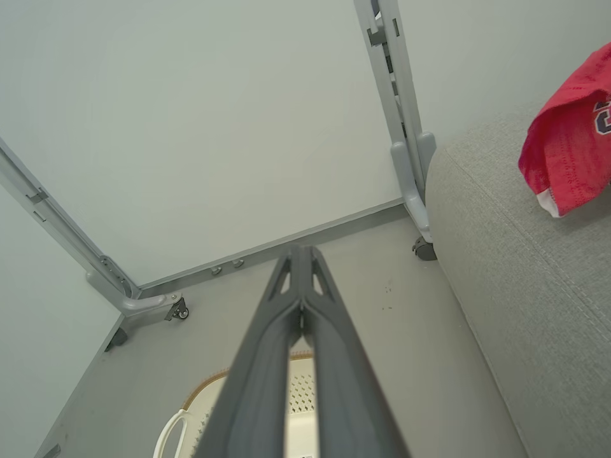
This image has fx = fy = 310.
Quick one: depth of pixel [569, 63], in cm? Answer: 68.7 centimetres
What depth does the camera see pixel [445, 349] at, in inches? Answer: 22.4 inches
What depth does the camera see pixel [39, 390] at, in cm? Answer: 65.3 centimetres
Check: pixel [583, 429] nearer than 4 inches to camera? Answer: nope
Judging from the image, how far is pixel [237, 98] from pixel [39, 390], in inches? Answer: 32.0 inches
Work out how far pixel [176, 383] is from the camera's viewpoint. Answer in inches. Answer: 29.4 inches
